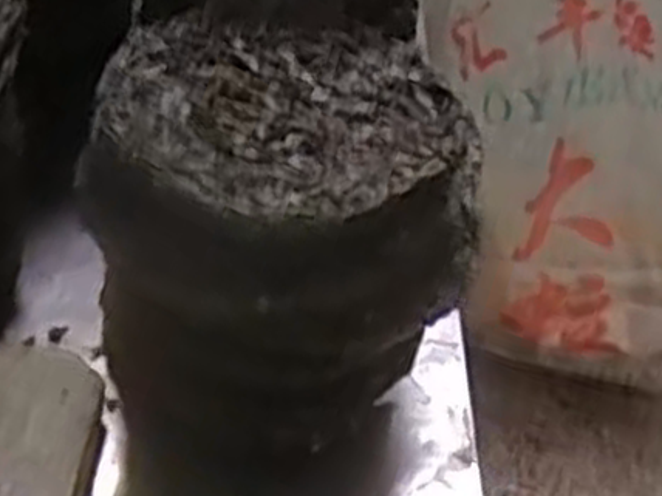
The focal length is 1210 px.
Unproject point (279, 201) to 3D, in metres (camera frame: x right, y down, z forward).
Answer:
(-0.027, -0.024, 0.622)

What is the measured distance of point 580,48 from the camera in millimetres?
1415

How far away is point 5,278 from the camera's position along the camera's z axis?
821 mm

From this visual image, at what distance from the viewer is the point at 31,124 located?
820 mm

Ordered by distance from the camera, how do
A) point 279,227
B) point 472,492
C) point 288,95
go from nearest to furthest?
point 279,227
point 288,95
point 472,492

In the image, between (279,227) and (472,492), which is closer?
(279,227)

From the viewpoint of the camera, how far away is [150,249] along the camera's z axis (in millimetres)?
645

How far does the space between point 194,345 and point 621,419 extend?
3.702ft

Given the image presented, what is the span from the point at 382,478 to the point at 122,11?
38.6 centimetres

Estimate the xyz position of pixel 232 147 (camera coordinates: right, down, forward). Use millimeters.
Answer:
(-53, -54, 646)

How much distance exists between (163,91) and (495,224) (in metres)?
0.898

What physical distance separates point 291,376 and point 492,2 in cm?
80.4

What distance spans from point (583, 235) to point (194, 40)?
0.941 metres

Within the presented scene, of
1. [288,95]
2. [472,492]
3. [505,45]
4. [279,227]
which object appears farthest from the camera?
[505,45]

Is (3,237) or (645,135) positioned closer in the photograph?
(3,237)

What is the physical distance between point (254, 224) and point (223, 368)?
0.110 m

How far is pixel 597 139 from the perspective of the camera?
1.486m

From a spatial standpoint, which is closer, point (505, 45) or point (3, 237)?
point (3, 237)

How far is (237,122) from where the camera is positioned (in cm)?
65.9

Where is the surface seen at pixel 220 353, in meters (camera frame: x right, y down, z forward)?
(-0.063, 0.059, 0.682)

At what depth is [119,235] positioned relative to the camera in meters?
0.649

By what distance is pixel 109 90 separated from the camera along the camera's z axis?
2.224 ft

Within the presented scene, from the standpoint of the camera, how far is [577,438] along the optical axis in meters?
1.661
